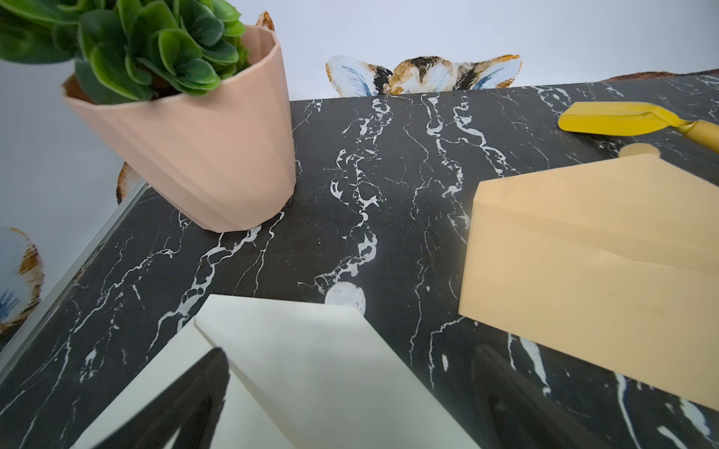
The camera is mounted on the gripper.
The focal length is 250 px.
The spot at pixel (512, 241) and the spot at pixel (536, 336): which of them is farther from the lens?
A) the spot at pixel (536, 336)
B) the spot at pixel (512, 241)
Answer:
B)
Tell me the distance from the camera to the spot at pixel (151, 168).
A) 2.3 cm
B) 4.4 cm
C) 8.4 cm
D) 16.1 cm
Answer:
D)
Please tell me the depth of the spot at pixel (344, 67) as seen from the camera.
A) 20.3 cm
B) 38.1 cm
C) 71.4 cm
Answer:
B)
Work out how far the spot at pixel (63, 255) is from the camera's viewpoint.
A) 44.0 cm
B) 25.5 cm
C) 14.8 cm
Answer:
B)
